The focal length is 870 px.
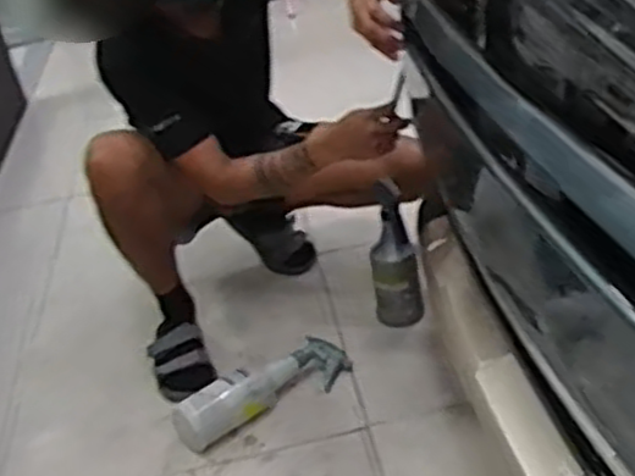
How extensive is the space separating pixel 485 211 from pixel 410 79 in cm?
21.4

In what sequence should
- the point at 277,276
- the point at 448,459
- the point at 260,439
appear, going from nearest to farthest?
the point at 448,459 < the point at 260,439 < the point at 277,276

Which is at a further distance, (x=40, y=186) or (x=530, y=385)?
(x=40, y=186)

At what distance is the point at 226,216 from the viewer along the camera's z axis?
1799mm

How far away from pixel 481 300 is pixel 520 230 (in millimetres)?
115

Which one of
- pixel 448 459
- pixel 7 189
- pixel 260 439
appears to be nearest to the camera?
pixel 448 459

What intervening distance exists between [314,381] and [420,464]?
11.15 inches

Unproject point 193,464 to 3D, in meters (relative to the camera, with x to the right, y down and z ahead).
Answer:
(-0.198, 0.363, 1.413)

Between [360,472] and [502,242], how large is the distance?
0.409 m

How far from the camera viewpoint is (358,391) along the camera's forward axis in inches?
56.71

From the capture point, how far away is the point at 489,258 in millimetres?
1225

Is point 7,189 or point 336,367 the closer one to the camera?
point 336,367

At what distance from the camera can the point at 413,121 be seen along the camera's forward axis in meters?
1.250

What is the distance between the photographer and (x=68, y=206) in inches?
102.67

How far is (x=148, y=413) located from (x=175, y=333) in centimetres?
15.1

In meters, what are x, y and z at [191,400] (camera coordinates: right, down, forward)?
(-0.207, 0.268, 1.454)

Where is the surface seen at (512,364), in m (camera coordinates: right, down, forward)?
(0.231, 0.150, 1.019)

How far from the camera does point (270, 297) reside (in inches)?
74.18

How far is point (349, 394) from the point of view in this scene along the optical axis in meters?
1.439

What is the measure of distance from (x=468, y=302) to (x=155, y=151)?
0.518m

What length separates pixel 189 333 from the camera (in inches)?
64.39

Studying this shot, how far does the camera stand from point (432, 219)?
1298 millimetres
